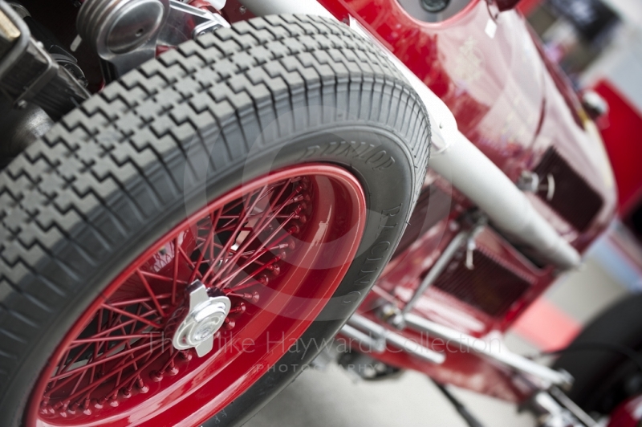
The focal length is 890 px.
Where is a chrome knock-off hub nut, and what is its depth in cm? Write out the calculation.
Location: (201, 320)
Endpoints: (191, 347), (206, 288)
Size in the image = √((206 − 191)² + (347 − 288)²) = 61 px
Actual size ≈ 10.6 cm
Distance from the camera = focal length × actual size ÷ size in the image = 890 × 10.6 ÷ 61 = 154.7 cm
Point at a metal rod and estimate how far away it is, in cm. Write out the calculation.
Location: (489, 351)
Endpoints: (404, 316), (570, 382)
Size in the image = √((570 − 404)² + (382 − 316)²) = 179 px
Actual size ≈ 44.5 cm
Distance from the camera = focal length × actual size ÷ size in the image = 890 × 44.5 ÷ 179 = 221.3 cm
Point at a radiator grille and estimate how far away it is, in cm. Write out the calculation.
Location: (483, 283)
Endpoints: (441, 274), (523, 293)
Size in the image = √((523 − 441)² + (293 − 274)²) = 84 px
Actual size ≈ 22.0 cm
Distance from the camera = focal length × actual size ÷ size in the image = 890 × 22.0 ÷ 84 = 233.1 cm
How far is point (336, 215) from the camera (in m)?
1.584
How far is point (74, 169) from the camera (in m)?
1.312
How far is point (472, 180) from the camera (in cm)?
180.4
